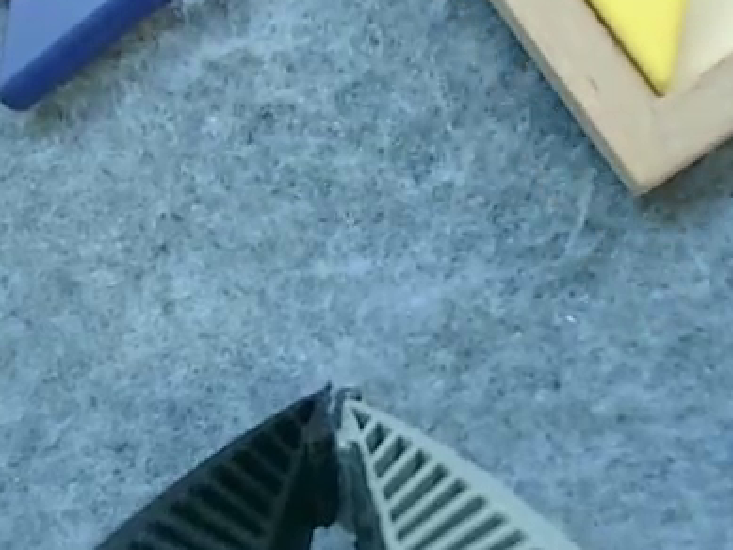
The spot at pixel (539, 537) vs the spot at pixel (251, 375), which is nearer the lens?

the spot at pixel (539, 537)

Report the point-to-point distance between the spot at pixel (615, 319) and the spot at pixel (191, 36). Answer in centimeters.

about 8.1 centimetres

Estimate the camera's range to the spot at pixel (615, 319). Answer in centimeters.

about 12.6 centimetres

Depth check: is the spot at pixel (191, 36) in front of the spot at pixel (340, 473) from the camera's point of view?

no

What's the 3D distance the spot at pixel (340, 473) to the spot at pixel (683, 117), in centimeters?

about 6.9 centimetres

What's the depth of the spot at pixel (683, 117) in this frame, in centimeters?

about 11.8 centimetres

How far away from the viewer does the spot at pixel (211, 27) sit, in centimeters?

about 14.0 centimetres

